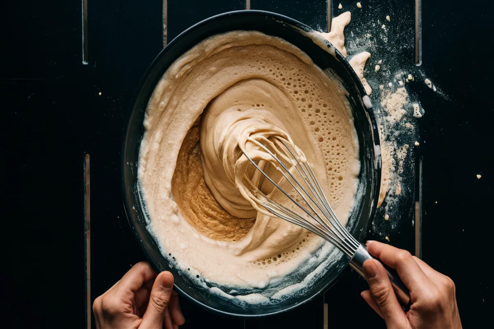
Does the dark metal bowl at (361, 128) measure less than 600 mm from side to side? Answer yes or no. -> Yes
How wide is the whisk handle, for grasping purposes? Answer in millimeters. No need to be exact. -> Roughly 22 mm.
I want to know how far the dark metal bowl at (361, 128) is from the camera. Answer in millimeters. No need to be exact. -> 436 mm, roughly.
